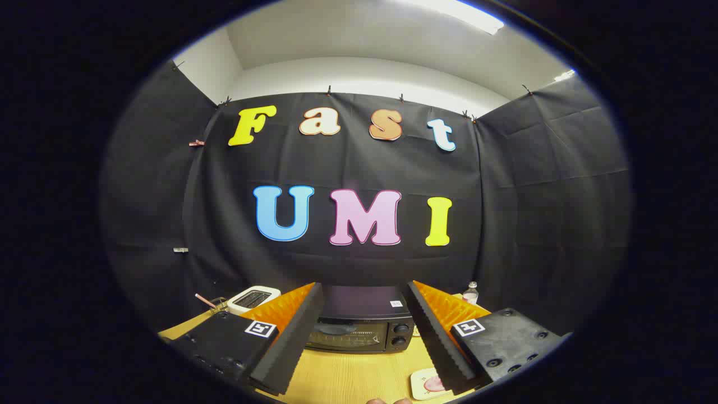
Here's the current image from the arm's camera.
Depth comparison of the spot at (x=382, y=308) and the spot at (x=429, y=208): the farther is the spot at (x=429, y=208).
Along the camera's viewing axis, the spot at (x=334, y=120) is 99 centimetres out.
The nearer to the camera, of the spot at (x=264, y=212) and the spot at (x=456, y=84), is the spot at (x=264, y=212).
